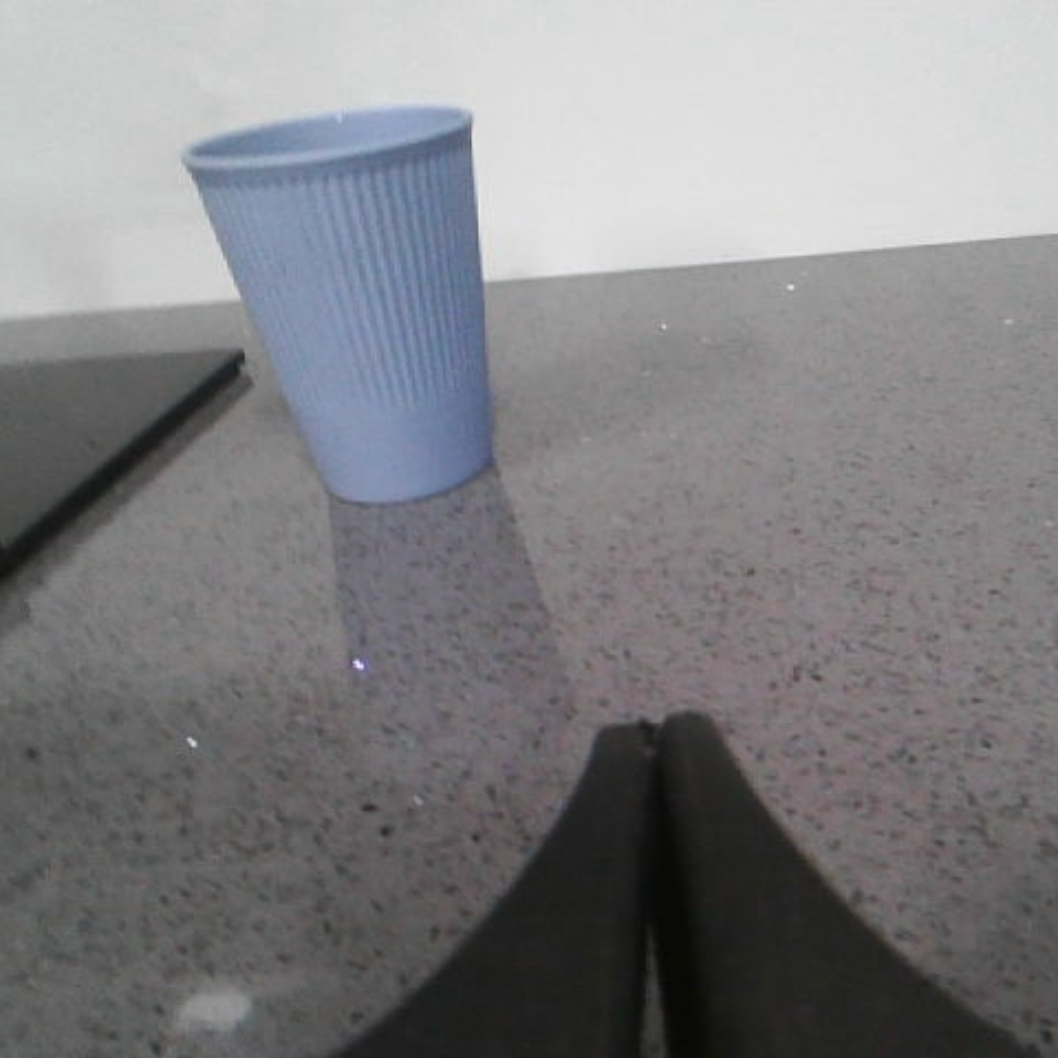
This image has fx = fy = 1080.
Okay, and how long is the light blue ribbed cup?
0.125 metres.

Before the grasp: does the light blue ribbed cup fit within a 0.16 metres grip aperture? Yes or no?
Yes.

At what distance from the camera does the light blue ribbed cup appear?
0.297 metres.

